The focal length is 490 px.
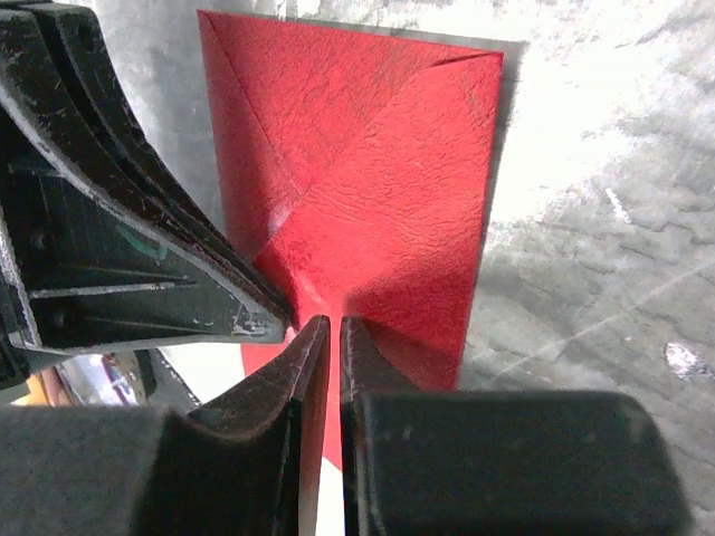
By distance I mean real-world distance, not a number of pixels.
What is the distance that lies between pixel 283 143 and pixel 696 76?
10.3 cm

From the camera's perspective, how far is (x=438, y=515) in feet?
0.10

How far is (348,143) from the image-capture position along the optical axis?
12.3 cm

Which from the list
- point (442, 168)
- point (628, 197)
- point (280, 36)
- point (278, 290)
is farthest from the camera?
point (278, 290)

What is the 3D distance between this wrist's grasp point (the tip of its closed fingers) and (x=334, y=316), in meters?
0.008

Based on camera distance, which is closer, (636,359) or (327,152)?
(636,359)

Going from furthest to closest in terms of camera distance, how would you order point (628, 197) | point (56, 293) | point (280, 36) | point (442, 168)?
1. point (56, 293)
2. point (280, 36)
3. point (442, 168)
4. point (628, 197)

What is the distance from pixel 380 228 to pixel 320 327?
32 millimetres

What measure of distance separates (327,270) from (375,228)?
0.03m

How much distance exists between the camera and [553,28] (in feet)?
0.26

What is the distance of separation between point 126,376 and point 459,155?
39.6cm

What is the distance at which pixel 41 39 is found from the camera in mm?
126

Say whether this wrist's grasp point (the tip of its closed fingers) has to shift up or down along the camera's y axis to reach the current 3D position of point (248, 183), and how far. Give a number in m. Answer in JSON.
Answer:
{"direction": "up", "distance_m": 0.047}

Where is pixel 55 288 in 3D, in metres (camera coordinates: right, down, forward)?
(-0.093, 0.006, 0.148)

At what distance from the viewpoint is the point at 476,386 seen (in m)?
0.12

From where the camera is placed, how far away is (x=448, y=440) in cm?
3.2

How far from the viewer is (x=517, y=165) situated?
3.71 inches

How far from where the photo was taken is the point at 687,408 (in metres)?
0.09

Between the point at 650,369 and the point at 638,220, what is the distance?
0.03 m

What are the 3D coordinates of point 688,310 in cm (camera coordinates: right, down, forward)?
(5.6, 0.7, 8.2)

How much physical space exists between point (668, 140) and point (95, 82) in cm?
15.2

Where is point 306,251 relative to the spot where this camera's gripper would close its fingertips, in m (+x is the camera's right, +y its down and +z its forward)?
(-0.010, -0.023, 0.005)

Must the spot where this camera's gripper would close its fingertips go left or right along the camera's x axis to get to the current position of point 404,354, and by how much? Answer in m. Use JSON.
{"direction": "right", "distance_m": 0.020}

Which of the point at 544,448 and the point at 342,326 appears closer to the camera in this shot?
the point at 544,448

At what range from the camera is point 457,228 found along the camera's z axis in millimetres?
109

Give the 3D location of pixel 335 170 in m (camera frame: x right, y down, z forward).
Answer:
(-0.006, -0.026, 0.131)
